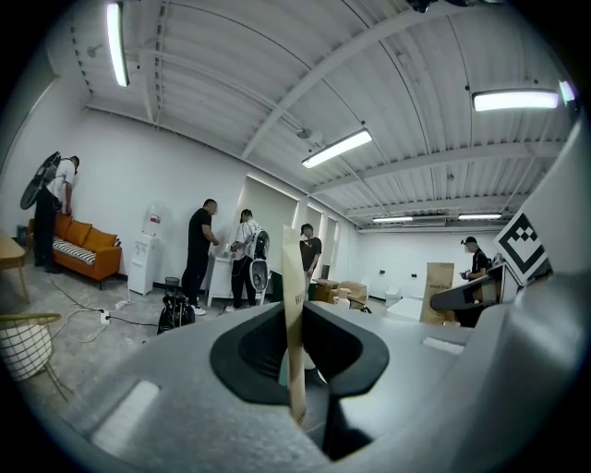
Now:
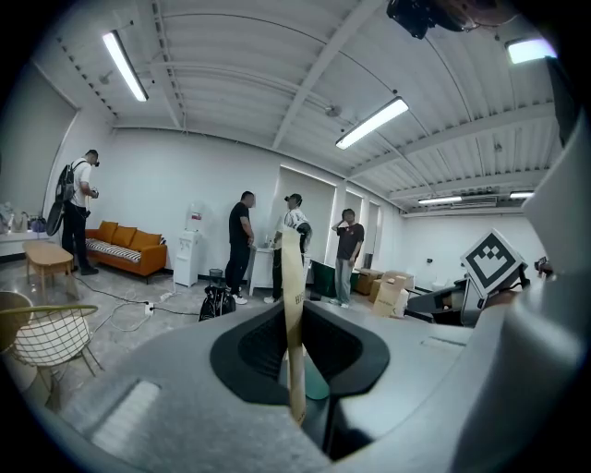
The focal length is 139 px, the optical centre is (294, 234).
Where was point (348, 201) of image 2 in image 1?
[309, 216]
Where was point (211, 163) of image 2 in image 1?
[178, 163]
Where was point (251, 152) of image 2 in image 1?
[220, 159]
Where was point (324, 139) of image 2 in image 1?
[292, 157]
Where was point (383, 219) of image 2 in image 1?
[340, 234]
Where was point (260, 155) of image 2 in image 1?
[228, 163]
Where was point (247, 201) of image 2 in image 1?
[210, 208]
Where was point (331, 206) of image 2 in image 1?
[293, 219]
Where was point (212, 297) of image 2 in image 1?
[171, 307]
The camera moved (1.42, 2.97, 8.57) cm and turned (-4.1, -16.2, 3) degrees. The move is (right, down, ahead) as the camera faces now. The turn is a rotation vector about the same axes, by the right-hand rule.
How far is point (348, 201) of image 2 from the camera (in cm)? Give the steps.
In image 1: (309, 216)
Lens distortion: small
Without the rotation = (309, 216) rotated by (4.1, 16.2, -3) degrees = (350, 202)
Disparity in x = 350 - 348 = 2 px, too small to triangulate
Depth by eye ≈ 365.4 cm
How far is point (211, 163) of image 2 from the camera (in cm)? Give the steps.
In image 1: (178, 163)
Lens distortion: too large to triangulate
Depth by eye ≈ 225.5 cm
